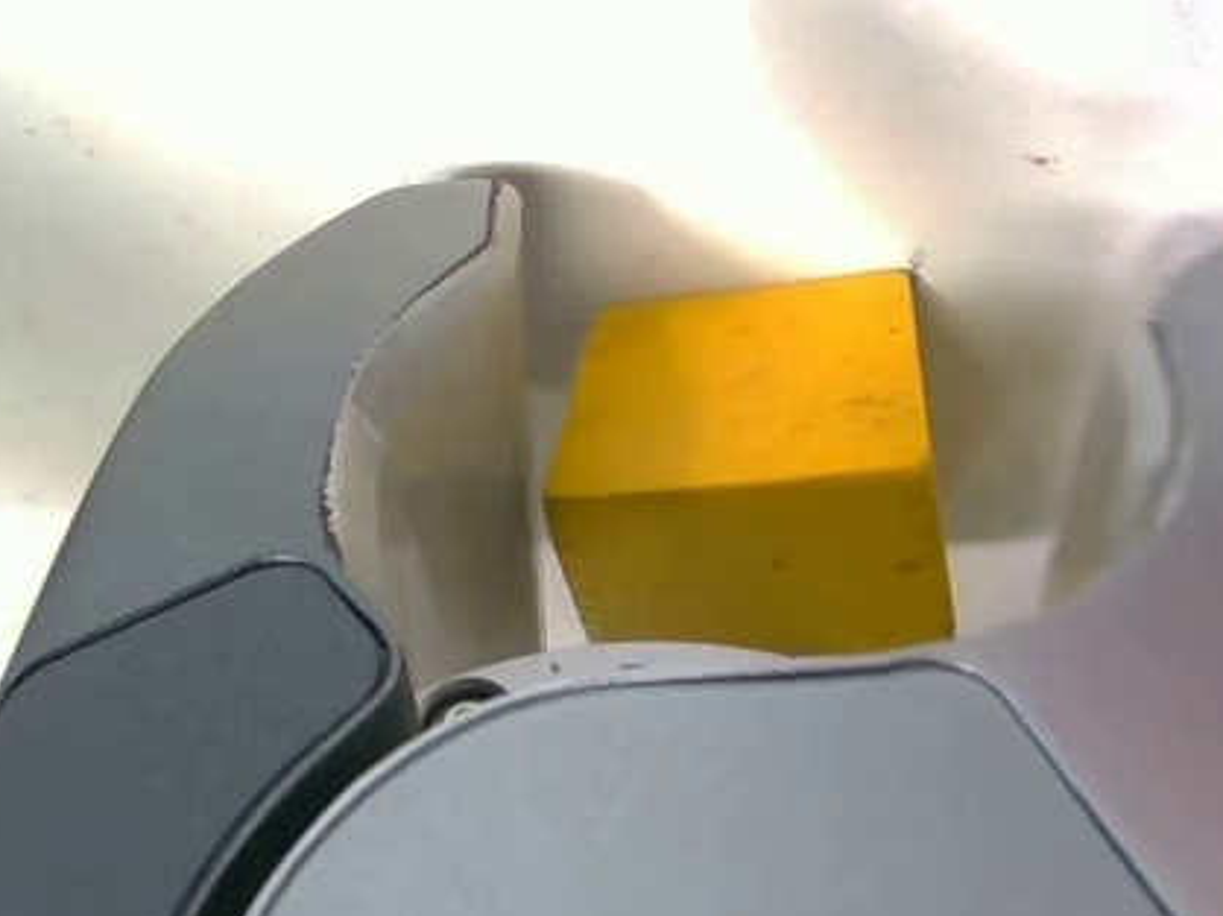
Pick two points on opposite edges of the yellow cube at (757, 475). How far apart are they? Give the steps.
Actual size ≈ 3.9 cm
Edge pixels: (549, 501), (933, 454)
Size in the image = √((933 - 549)² + (501 - 454)²) = 387 px
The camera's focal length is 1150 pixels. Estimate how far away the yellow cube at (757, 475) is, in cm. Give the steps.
Distance = focal length · actual size / size in the image = 1150 · 3.9 / 387 = 11.6 cm
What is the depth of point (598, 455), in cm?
12.4
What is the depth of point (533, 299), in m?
0.157
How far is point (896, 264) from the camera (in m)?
0.143
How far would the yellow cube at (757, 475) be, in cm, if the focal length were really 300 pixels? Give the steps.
Distance = focal length · actual size / size in the image = 300 · 3.9 / 387 = 3.0 cm
